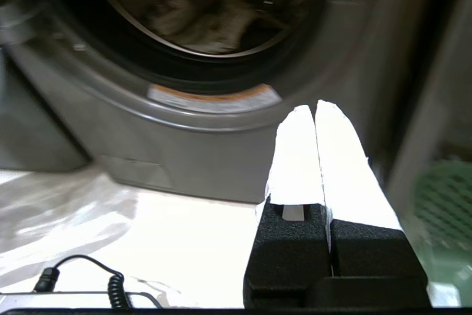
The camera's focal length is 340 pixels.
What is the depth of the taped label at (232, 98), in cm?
64.9
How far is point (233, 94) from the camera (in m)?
0.608
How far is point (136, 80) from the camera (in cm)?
61.6
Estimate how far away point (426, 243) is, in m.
0.732
